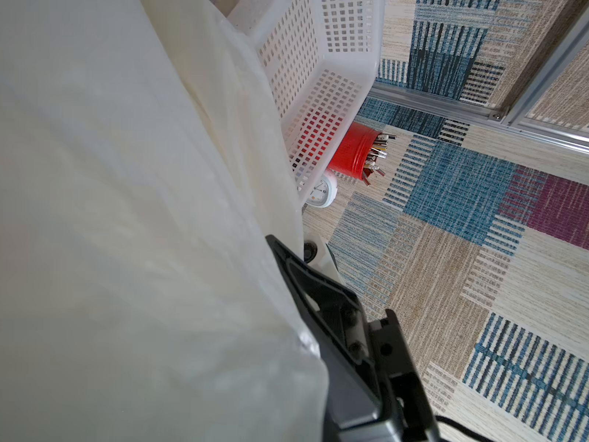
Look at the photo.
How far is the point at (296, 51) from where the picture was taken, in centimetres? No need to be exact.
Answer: 41
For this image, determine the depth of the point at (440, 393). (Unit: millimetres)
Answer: 554
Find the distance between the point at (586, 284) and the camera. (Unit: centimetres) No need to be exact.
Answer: 51
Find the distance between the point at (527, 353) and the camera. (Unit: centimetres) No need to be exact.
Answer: 52
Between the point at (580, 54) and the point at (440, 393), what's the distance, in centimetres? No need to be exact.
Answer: 67
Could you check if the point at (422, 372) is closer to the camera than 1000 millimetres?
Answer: Yes
